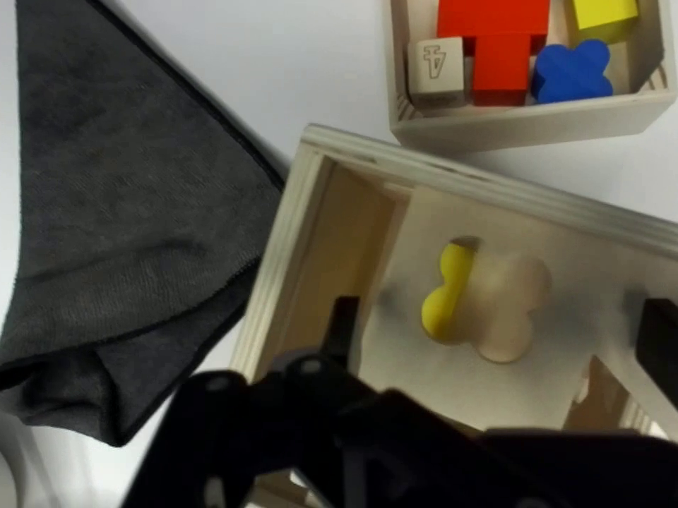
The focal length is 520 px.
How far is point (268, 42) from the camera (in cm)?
33.3
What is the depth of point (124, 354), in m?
0.338
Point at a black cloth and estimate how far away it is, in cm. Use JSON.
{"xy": [150, 185], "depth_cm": 33.7}
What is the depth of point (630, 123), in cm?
26.9
